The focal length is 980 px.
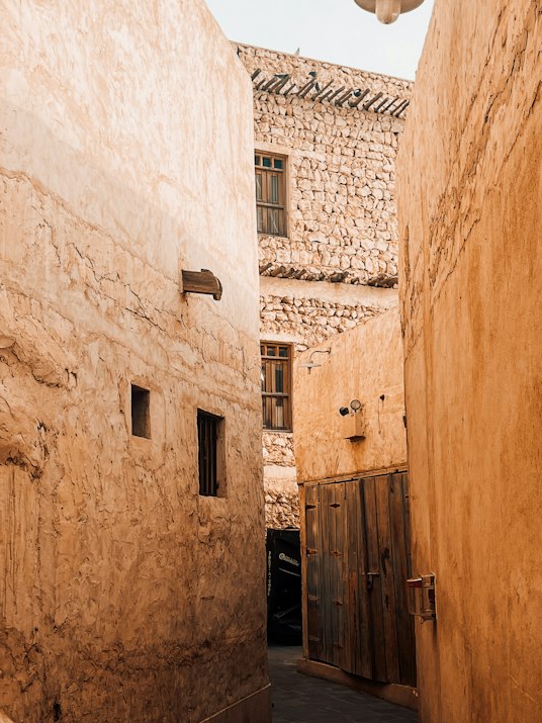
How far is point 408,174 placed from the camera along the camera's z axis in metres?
6.04

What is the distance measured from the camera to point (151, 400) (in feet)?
18.6

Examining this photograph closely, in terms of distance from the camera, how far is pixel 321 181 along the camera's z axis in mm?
17362

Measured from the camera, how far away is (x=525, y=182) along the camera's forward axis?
2.65 meters

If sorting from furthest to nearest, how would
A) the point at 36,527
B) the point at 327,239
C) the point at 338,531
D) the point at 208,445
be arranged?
the point at 327,239 → the point at 338,531 → the point at 208,445 → the point at 36,527

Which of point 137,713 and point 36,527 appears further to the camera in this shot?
point 137,713

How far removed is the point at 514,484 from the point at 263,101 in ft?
50.2

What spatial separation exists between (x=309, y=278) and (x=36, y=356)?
497 inches

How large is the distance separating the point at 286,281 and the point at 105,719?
12.3 m

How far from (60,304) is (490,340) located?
2.13 meters

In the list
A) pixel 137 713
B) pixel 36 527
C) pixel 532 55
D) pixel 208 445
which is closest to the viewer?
pixel 532 55

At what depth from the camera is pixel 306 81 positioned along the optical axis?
1733 centimetres

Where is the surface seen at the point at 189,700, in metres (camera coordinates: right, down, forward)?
(-0.50, 2.09, 5.87)

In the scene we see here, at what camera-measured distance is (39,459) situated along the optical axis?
13.6 feet

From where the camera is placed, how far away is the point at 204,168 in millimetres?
7002

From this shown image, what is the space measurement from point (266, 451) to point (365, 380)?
5.21 m

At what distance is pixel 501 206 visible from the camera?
3.01 m

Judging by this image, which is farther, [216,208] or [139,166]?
[216,208]

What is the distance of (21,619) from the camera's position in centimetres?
387

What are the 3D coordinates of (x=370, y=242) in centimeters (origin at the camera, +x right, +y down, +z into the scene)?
(172, -205, 1747)

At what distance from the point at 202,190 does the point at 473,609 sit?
415 cm

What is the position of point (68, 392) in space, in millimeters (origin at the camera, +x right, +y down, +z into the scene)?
(-934, 145, 4474)

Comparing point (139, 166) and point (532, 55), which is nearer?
point (532, 55)
